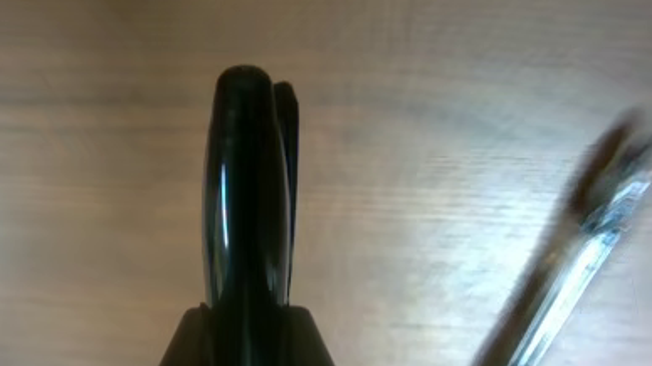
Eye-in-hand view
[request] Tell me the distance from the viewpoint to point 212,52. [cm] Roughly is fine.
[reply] 15
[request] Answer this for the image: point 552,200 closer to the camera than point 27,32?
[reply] no
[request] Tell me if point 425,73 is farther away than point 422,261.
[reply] no
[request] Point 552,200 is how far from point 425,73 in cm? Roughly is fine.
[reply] 6
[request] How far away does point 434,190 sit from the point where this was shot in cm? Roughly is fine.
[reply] 18
